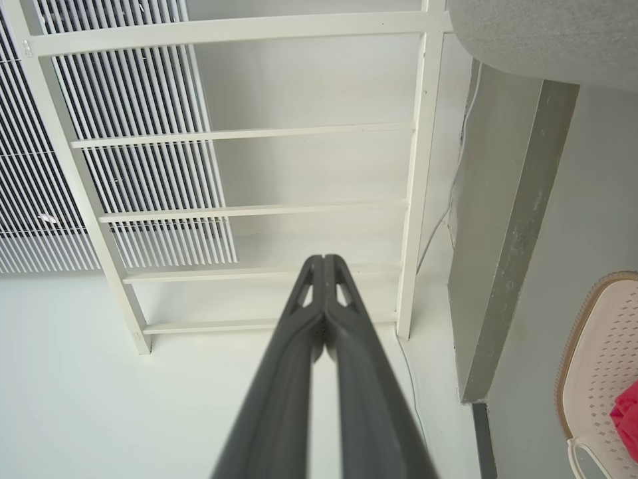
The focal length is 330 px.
Depth estimate for pixel (x=48, y=108), please. -> Approx. 27.8 inches
How far off is the basket at (x=603, y=353) from whoever took this picture? -> Approx. 17.5 inches
Give the depth of pixel (x=258, y=229) relative to the camera. -> Approx. 44.2 inches
What's the range from the camera to pixel (x=290, y=167)? -> Approx. 41.2 inches
Which is closest to the camera between pixel (x=619, y=34) and pixel (x=627, y=464)? -> Pixel (x=619, y=34)
